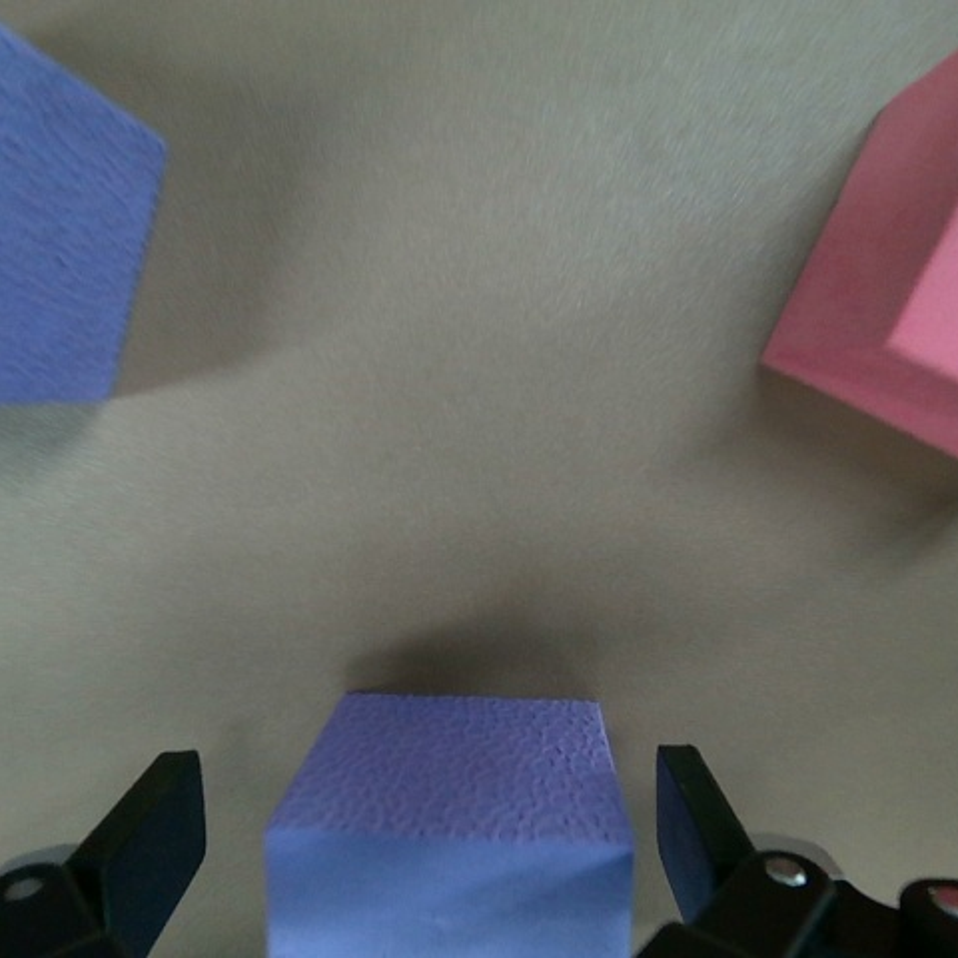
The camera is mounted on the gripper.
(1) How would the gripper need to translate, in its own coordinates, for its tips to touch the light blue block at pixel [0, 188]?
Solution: left by 6.8cm; up by 11.1cm; back by 2.6cm
